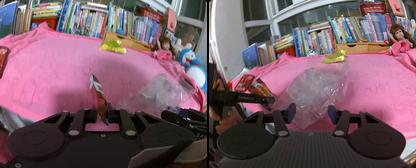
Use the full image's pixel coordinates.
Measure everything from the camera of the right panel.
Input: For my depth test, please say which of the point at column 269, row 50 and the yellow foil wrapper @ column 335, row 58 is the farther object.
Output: The point at column 269, row 50.
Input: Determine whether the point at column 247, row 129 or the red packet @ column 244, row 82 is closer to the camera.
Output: The point at column 247, row 129.
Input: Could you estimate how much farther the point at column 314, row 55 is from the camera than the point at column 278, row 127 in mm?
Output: 695 mm.
